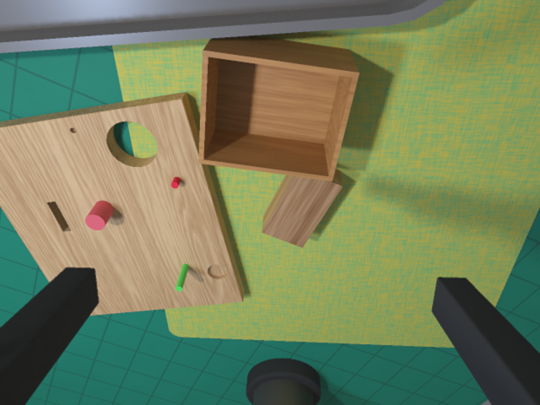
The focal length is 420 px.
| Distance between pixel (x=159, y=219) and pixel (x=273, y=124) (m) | 0.131 m |
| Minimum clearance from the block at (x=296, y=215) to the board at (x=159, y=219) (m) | 0.037 m |
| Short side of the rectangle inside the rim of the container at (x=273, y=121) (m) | 0.069 m |
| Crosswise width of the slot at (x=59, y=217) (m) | 0.008 m |
